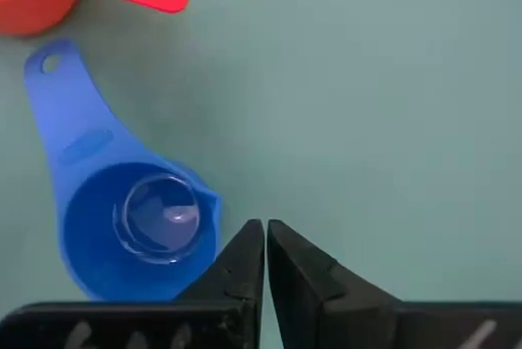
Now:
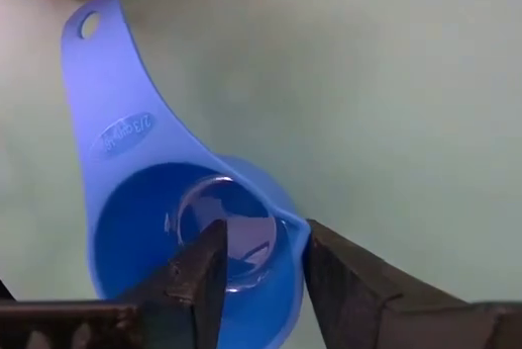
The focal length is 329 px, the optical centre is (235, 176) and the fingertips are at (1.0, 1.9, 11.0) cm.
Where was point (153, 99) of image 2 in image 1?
[106, 120]
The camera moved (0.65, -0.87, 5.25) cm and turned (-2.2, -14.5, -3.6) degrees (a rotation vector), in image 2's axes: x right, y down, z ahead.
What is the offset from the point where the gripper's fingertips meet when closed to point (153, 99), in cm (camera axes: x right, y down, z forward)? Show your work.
Same point in image 1: (106, 120)
Lens distortion: small
Without the rotation = (106, 120) rotated by (2.2, 14.5, 3.6) degrees = (198, 106)
Parallax in x = 198 - 153 = 45 px
Pixels from centre = 198 - 235 = -37 px
Depth = (focal length * move right - pixels from centre * move ahead) / parallax = (329 * 0.65 - (-37) * 5.25) / 45 = (213.85 - (-194.25)) / 45 = 408.1 / 45 = 9.1 cm
Right of the camera = (x - centre x) * depth / focal length = (153 - 235) * 9.1 / 329 = -2.3 cm
Down from the camera = (y - centre y) * depth / focal length = (99 - 176) * 9.1 / 329 = -2.1 cm
From the fingertips = (right, down, depth) - fingertips = (-2.3, -2.1, 9.1) - (1.0, 1.9, 11.0) = (-3.3, -4.0, -1.9) cm
Between the fingers? no
